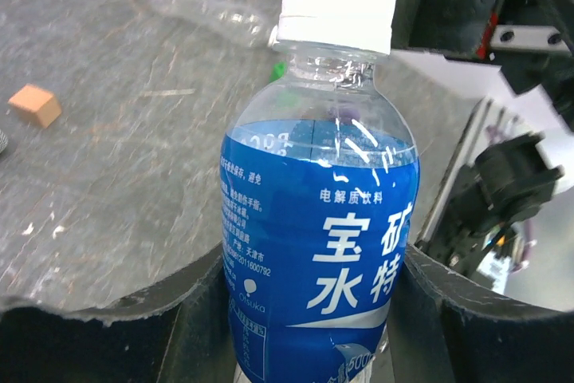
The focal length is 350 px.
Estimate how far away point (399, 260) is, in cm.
9.5
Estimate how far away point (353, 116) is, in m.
0.084
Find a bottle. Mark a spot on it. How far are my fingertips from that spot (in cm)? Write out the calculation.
Where the fingertips would meet: pixel (316, 235), depth ~ 14.9 cm
Bottle: pixel (319, 161), depth ~ 7.6 cm
Forward = object depth - fingertip depth = 7.6 - 14.9 = -7.3 cm
Right of the fingertips ~ 0.2 cm
Down from the fingertips ~ -2.5 cm
Distance = sqrt(forward**2 + right**2 + down**2) = sqrt((-7.3)**2 + 0.2**2 + (-2.5)**2) = 7.7 cm
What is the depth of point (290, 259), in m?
0.080
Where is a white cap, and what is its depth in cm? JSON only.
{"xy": [344, 23], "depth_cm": 7.9}
